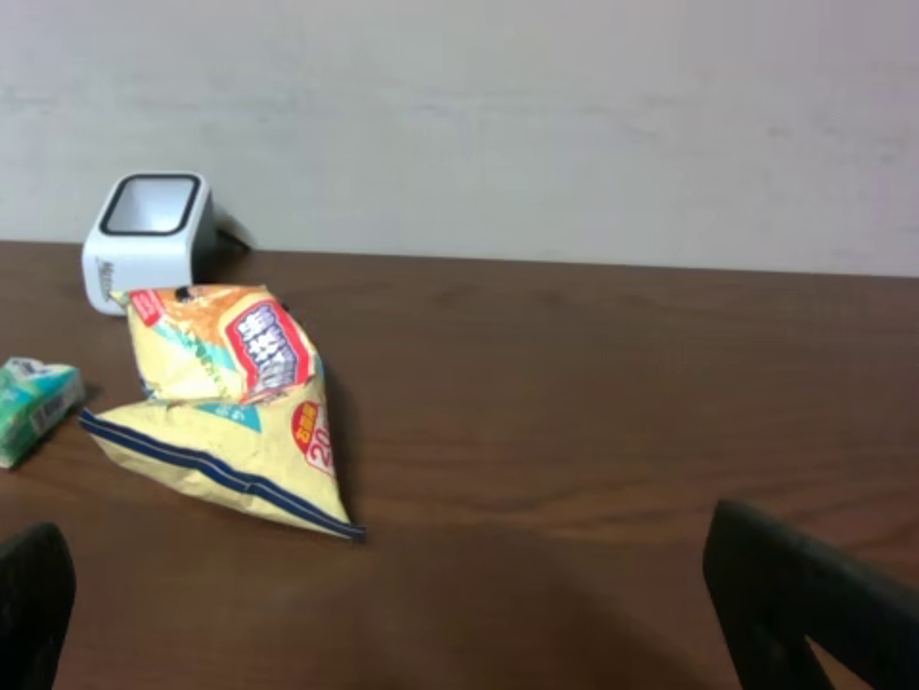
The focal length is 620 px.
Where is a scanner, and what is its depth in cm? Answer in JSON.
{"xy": [152, 242], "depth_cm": 48.1}
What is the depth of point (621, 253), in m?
0.59
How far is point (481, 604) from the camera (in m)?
0.28
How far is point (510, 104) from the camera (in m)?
0.53
